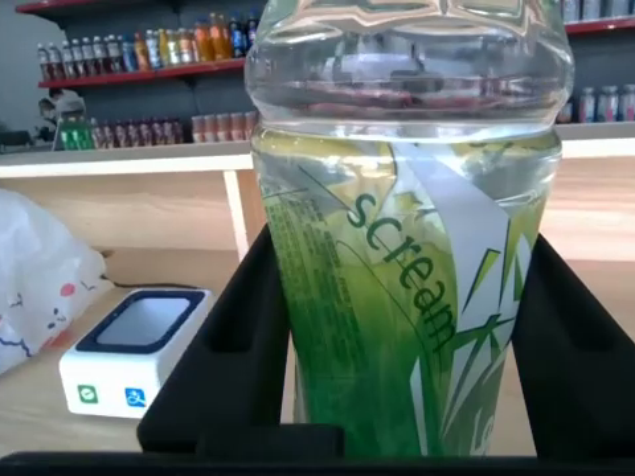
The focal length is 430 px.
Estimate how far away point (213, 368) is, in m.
0.074
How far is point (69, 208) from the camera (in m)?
0.760
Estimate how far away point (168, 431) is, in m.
0.064
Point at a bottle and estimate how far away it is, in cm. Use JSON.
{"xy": [402, 229], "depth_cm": 7.6}
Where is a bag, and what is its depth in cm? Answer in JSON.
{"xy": [24, 271], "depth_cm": 47.2}
